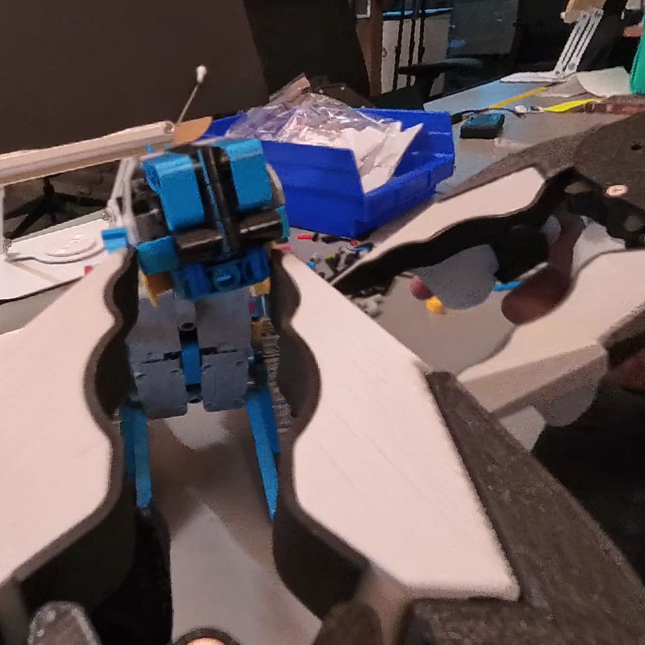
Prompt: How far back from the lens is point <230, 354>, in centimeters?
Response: From the lens, point <230, 354> is about 18.7 cm away.

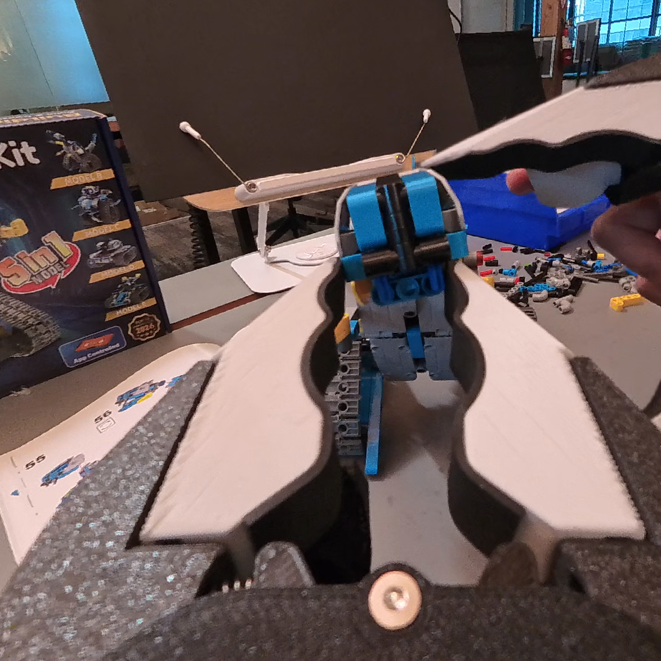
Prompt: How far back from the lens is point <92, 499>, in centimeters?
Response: From the lens, point <92, 499> is about 7.4 cm away.

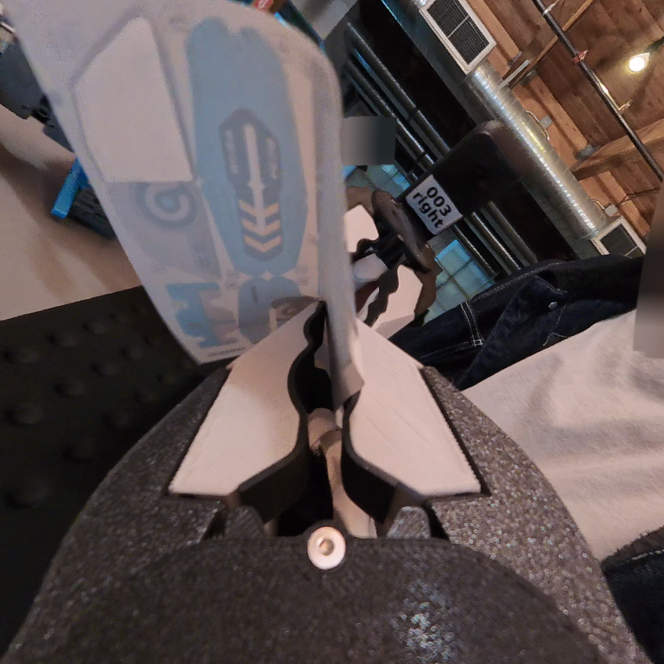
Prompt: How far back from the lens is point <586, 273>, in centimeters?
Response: From the lens, point <586, 273> is about 33.4 cm away.

